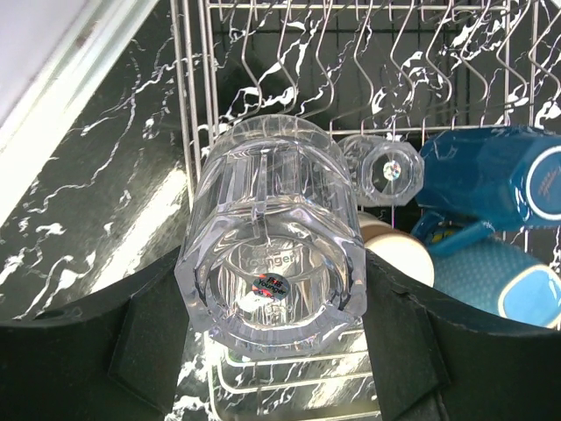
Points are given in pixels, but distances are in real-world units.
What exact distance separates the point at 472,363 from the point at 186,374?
0.339 metres

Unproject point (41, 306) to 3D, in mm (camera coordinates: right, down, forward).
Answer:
(-226, 87, 318)

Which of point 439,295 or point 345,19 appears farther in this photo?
point 345,19

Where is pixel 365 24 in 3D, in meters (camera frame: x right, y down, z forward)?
(0.079, -0.180, 0.322)

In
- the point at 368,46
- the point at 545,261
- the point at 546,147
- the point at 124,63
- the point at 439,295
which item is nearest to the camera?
the point at 439,295

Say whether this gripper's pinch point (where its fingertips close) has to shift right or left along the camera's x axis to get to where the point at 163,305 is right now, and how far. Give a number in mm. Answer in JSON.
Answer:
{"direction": "left", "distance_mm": 34}

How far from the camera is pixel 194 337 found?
340 mm

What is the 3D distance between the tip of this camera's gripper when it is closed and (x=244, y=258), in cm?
3.6

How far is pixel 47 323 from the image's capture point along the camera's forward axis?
0.062m

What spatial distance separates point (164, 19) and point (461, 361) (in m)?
0.343

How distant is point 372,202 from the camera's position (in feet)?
0.821

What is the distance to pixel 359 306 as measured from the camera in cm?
11.8

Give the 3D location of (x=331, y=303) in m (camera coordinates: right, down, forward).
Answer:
(0.017, 0.031, 0.119)

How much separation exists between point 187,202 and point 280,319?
22.7 cm

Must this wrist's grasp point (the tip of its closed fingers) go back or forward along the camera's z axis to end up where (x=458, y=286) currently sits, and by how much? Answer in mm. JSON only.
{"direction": "forward", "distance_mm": 113}

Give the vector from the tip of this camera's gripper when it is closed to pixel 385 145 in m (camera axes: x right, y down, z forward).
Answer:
(0.076, -0.068, 0.095)

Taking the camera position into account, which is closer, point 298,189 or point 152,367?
point 152,367

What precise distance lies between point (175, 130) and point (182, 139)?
0.011m

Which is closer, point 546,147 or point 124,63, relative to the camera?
point 546,147

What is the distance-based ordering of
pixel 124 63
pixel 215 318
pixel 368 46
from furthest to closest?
pixel 368 46, pixel 124 63, pixel 215 318

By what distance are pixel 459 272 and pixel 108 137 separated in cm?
32.1

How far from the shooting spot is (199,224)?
0.113 meters

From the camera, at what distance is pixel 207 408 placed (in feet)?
1.149

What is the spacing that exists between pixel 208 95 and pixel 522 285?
0.964 ft

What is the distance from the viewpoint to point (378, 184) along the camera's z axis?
24.6 cm

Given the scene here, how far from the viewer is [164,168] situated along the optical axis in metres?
0.318

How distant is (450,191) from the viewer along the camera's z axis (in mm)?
265
